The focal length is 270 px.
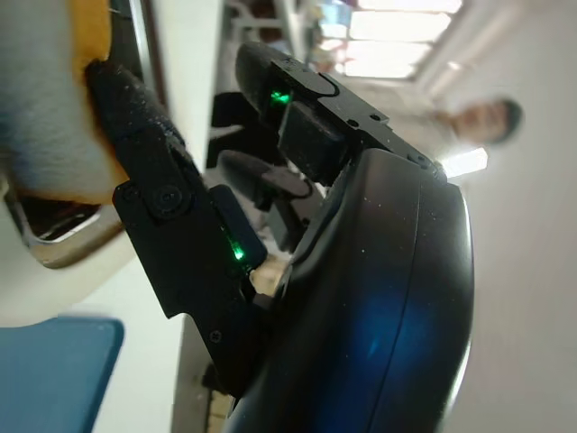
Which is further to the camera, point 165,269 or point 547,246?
point 547,246

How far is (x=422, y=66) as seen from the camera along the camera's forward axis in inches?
135.90

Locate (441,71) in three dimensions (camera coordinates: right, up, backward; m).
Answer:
(1.920, 1.693, -3.234)

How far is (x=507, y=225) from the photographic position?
2486 millimetres

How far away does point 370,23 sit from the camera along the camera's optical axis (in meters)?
3.115

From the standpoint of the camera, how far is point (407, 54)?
343.0 centimetres

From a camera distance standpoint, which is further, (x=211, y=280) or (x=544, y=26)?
(x=544, y=26)

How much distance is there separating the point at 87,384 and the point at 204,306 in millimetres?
368

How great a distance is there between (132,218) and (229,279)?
0.098 ft

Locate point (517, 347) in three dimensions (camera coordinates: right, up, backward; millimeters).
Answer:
(2086, -1185, -2340)

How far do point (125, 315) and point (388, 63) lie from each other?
415.2 cm

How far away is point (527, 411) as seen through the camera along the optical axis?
2.204 meters

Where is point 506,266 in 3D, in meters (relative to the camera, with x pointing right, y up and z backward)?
(2.072, -0.491, -2.475)

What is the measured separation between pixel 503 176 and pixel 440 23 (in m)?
1.902

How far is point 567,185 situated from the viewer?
212.6 cm

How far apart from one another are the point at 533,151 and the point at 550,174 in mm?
250

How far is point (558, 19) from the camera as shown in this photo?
7.133 feet

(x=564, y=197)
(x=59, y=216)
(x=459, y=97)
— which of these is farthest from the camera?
(x=459, y=97)

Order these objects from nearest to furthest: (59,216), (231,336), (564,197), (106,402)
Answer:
(231,336) → (59,216) → (106,402) → (564,197)

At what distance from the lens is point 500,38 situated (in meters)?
2.622

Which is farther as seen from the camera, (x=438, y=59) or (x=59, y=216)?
(x=438, y=59)

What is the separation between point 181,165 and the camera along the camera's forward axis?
7.4cm
